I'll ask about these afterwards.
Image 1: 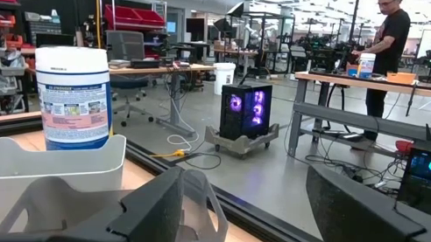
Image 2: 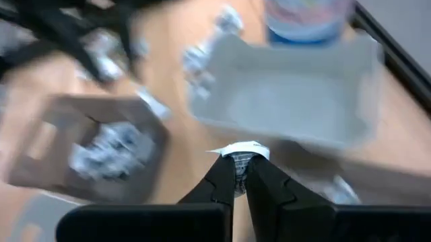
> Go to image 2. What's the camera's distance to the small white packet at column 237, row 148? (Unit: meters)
Looks like 0.10 m.
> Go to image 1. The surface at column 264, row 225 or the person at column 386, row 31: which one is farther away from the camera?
I'd go with the person at column 386, row 31.
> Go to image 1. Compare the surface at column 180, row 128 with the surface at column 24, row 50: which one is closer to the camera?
Closer: the surface at column 24, row 50
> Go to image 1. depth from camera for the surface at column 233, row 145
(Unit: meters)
I'd say 2.79 m.
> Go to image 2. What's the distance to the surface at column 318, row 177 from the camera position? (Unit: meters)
Looks like 0.26 m.
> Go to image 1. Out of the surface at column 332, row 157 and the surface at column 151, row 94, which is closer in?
Going with the surface at column 332, row 157.
